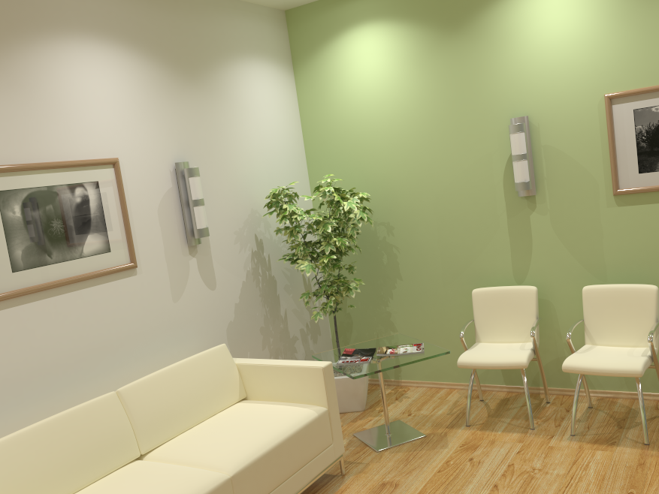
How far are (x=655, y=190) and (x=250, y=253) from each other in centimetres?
294

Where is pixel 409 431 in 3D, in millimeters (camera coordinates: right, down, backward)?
(575, 1318, -4744)

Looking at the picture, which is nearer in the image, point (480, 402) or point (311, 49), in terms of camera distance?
point (480, 402)

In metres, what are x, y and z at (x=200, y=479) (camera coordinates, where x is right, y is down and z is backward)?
(-0.63, 1.14, -3.27)

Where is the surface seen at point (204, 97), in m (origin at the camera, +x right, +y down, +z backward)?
(-0.91, -1.09, -4.87)

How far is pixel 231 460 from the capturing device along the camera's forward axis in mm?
3446

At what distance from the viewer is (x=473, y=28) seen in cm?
496

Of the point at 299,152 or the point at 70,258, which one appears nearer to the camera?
the point at 70,258

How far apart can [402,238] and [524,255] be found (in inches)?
40.4

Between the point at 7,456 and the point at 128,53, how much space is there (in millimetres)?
2526

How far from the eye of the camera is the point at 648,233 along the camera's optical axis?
15.0 ft

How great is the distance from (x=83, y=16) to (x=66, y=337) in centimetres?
191

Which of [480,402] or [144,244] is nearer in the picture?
[144,244]

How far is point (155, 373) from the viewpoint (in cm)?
393

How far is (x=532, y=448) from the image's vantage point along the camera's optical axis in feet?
13.8

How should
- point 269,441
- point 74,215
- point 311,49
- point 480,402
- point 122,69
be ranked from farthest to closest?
point 311,49
point 480,402
point 122,69
point 74,215
point 269,441

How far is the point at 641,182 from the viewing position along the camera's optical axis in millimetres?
4528

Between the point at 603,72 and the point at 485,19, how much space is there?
943 mm

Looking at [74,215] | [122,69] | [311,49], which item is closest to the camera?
[74,215]

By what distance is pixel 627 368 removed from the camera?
4022 mm

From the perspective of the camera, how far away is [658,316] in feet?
14.4

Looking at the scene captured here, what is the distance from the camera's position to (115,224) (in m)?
4.13

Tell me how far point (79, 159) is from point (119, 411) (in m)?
1.48
